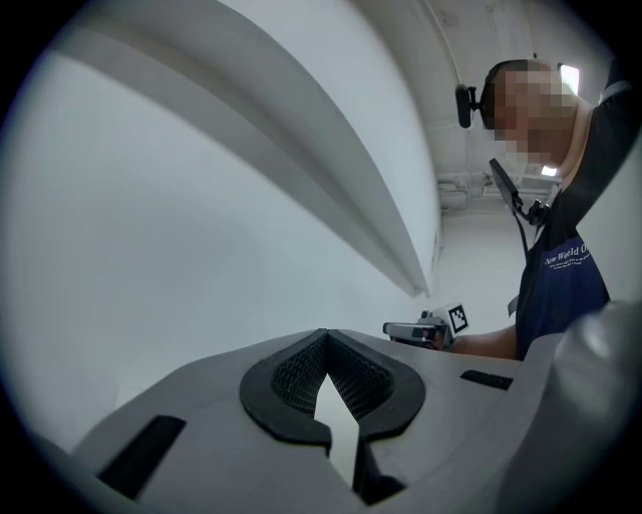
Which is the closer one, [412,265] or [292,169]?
[292,169]

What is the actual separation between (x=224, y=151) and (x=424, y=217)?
1.283 metres

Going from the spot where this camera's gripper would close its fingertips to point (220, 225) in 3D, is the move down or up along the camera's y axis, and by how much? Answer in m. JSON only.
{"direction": "up", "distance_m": 0.120}

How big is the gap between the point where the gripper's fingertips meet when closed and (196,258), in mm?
313

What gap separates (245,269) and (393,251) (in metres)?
0.948

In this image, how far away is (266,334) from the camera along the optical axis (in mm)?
389

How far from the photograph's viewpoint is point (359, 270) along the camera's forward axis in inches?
28.80

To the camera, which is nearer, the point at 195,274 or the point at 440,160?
the point at 195,274

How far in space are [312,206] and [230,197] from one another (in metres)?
0.252

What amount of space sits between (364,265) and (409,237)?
0.282 metres

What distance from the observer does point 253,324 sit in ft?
1.182

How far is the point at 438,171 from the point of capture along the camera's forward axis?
5.935ft

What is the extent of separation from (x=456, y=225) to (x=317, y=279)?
10.507 feet

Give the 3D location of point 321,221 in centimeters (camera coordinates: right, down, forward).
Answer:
(-0.9, -11.9, 51.5)

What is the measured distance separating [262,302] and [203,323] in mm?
154

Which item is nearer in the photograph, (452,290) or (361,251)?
(361,251)

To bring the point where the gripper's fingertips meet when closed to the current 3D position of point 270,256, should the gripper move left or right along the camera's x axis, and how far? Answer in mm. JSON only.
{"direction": "left", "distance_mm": 149}

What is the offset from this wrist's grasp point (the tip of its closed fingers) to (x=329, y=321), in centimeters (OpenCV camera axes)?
(1.5, 21.6, 47.9)

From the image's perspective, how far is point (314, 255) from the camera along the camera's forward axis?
503 millimetres

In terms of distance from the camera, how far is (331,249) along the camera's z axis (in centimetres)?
56.3

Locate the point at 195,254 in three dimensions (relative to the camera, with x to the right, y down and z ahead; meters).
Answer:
(-0.264, -0.003, 0.256)

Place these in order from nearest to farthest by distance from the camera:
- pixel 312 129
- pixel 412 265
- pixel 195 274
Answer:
pixel 195 274 → pixel 312 129 → pixel 412 265

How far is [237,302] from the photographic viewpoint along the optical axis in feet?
1.079

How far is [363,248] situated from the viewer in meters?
0.744

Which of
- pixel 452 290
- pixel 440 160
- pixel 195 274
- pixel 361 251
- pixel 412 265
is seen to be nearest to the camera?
pixel 195 274

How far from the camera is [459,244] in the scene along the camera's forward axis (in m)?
2.215

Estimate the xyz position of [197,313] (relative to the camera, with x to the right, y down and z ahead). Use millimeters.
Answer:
(-276, 126, 261)
